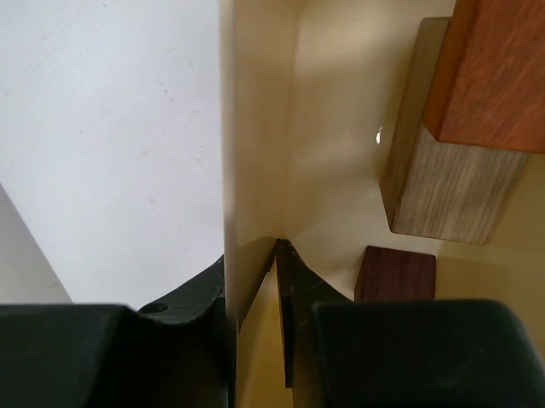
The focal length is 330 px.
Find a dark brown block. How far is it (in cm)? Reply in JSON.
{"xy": [392, 274], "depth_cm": 14.6}
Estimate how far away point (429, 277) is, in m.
0.142
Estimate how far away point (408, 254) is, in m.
0.150
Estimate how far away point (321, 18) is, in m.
0.125
